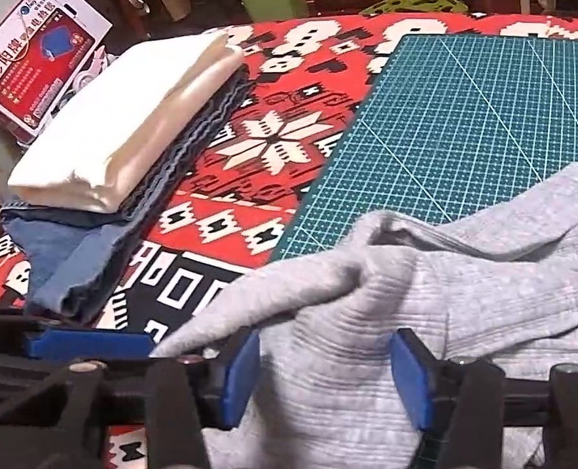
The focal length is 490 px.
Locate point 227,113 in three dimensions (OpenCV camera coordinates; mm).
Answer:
(-60, -117, 459)

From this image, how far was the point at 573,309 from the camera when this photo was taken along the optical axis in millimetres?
177

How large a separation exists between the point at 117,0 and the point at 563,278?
209.2 cm

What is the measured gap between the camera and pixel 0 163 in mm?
1445

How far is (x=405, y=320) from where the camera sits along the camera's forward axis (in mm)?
158

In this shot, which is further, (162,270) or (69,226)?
(69,226)

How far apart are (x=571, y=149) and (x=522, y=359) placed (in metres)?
0.190

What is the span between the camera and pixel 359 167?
350mm

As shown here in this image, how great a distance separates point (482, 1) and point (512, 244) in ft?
5.496

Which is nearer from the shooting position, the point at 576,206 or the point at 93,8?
the point at 576,206

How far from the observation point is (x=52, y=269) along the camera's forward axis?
0.348 meters

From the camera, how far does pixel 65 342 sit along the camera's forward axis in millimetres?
189

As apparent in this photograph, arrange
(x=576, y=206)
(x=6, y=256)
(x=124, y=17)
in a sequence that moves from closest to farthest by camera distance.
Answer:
(x=576, y=206) < (x=6, y=256) < (x=124, y=17)

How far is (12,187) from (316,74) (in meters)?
0.316

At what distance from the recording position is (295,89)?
0.463 m

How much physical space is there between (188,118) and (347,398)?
322 mm

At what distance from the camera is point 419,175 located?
324mm

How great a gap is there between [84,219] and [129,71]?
0.160 meters

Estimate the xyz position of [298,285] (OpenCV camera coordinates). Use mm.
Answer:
(3, 17, 163)

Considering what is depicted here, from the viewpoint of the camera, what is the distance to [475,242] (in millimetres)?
251

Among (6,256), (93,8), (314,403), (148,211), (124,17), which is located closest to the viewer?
(314,403)

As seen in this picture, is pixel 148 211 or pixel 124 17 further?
pixel 124 17

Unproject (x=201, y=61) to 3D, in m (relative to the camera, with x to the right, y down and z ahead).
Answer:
(-0.081, -0.156, 0.420)
